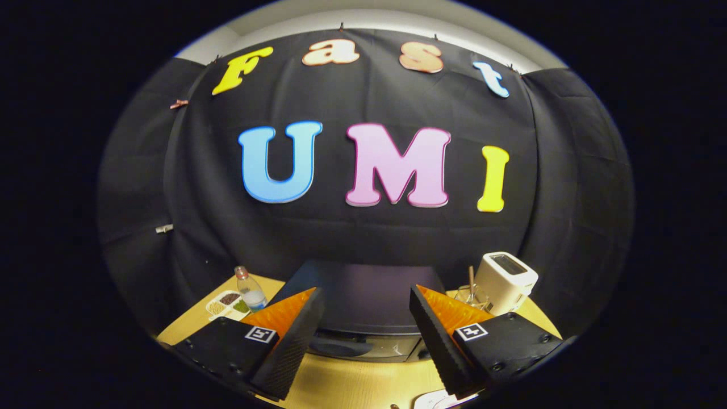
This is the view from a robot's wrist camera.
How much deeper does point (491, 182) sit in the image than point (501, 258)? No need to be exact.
0.13 meters.

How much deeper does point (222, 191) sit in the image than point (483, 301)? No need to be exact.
0.16 meters.

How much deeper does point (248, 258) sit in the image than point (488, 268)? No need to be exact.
0.20 meters.

